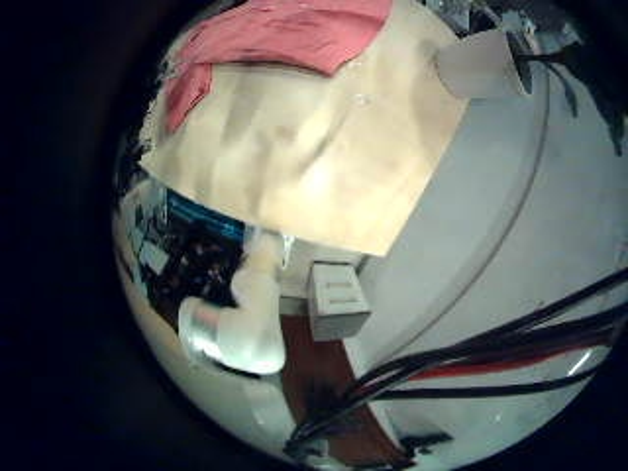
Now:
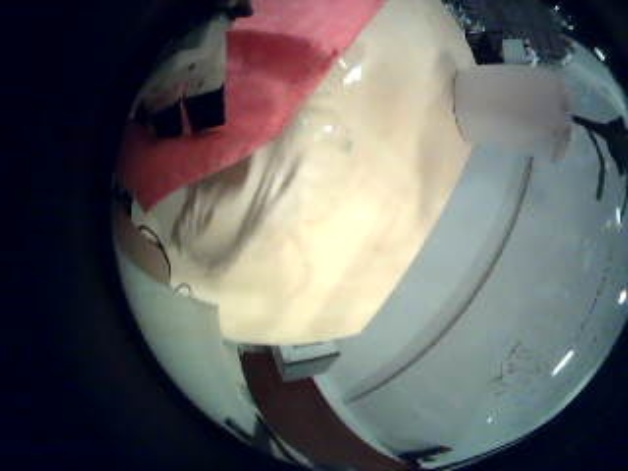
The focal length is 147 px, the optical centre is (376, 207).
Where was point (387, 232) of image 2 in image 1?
[399, 155]
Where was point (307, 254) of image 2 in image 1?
[349, 158]
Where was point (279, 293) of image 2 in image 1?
[331, 185]
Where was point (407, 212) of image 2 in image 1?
[412, 144]
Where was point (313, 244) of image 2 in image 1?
[352, 153]
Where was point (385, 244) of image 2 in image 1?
[399, 164]
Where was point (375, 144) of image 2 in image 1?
[383, 100]
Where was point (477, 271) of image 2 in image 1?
[501, 226]
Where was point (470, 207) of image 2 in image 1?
[492, 166]
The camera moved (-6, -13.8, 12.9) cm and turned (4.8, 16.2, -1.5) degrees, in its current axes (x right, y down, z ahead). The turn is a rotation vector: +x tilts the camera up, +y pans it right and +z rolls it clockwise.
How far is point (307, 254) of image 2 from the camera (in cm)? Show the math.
Match in image 1: (349, 158)
Lens distortion: too large to triangulate
Estimated depth ≈ 15.9 cm
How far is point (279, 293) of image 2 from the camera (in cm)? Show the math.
Match in image 1: (331, 185)
Lens distortion: too large to triangulate
Estimated depth ≈ 15.1 cm
